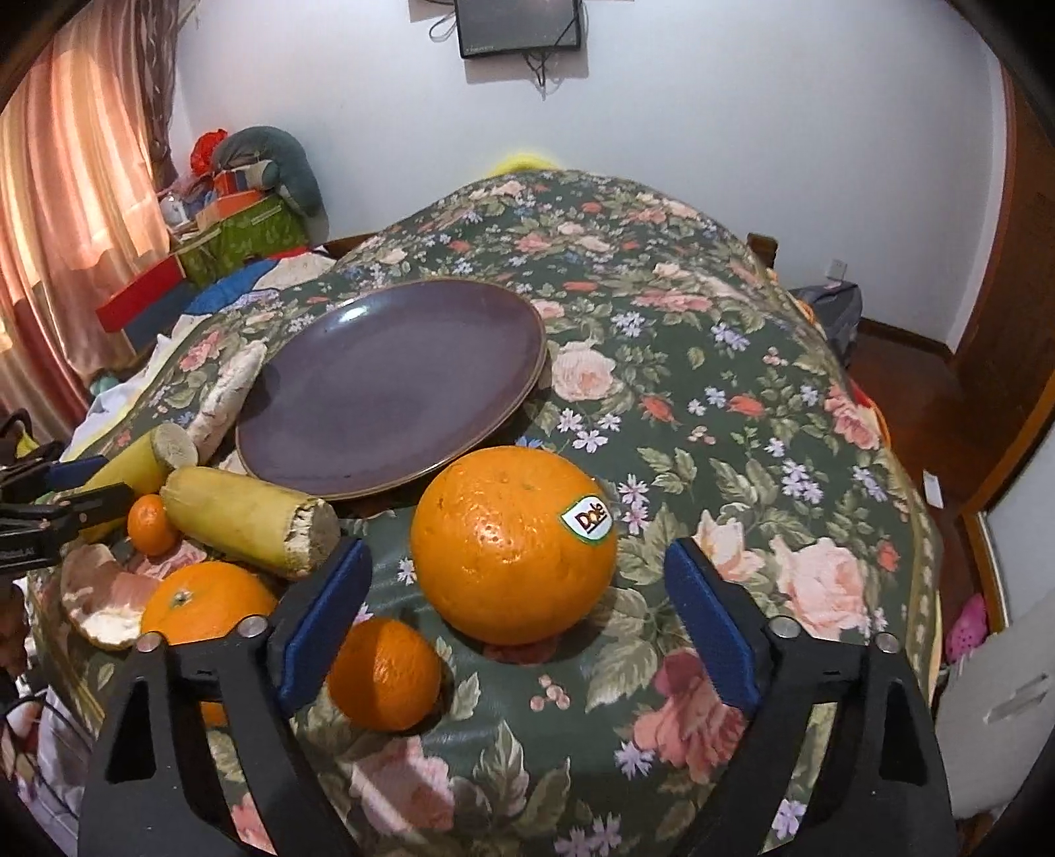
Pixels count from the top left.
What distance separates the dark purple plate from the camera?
About 23.5 cm.
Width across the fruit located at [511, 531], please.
About 6.0 cm.
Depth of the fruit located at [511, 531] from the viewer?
About 10.8 cm.
